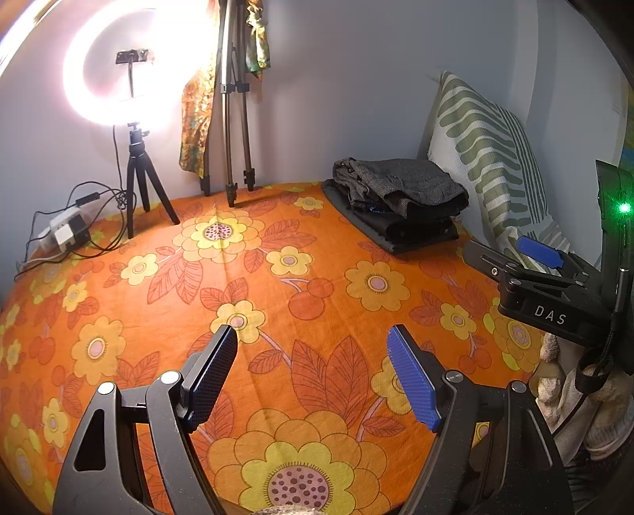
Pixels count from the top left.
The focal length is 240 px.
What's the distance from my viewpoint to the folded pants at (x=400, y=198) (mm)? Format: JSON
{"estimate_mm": 391}
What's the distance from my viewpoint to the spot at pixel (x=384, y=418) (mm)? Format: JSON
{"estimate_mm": 206}
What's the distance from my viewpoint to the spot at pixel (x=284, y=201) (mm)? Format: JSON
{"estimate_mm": 529}
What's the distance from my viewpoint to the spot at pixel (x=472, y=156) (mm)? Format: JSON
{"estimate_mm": 535}
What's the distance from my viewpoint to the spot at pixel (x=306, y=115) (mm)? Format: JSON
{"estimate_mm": 502}
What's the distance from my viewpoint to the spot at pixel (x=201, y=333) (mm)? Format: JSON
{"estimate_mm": 260}
